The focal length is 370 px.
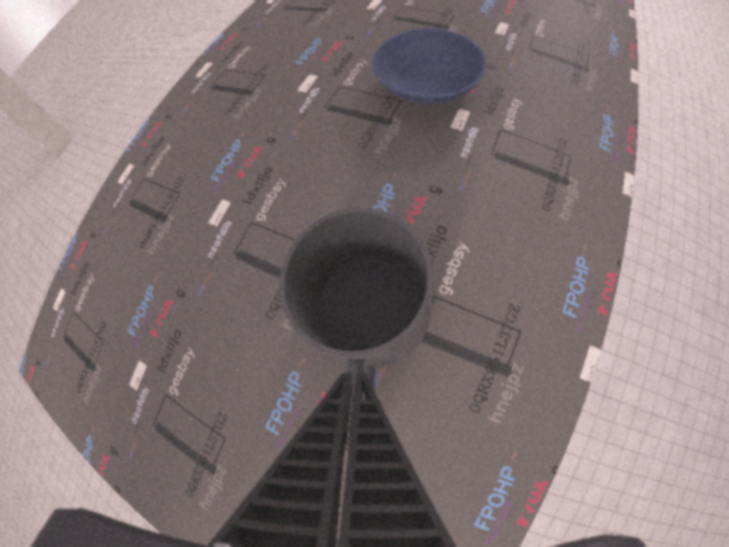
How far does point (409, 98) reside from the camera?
0.308m

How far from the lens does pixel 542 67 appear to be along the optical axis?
334 mm

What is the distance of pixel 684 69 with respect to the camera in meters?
1.000

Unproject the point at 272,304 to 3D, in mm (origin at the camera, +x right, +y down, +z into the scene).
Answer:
(-74, 25, 295)

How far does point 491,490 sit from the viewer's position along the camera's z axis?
22.4 centimetres

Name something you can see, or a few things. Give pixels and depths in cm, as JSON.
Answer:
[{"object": "mug", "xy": [359, 287], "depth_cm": 28.4}, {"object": "bowl", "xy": [429, 66], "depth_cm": 34.9}]

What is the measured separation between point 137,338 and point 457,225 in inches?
12.08

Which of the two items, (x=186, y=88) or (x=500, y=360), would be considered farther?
(x=186, y=88)

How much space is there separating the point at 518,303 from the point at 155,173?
1.283 feet

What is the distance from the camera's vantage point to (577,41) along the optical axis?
0.343m

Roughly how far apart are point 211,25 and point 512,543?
2106 mm

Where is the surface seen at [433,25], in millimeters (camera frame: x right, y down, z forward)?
(81, -300, 378)

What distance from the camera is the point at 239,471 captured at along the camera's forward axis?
0.256 m

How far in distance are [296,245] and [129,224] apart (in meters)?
0.256

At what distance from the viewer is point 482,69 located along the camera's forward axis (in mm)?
305

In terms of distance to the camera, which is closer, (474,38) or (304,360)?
(304,360)

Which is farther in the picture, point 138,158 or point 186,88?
point 186,88

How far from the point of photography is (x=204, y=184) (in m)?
0.348
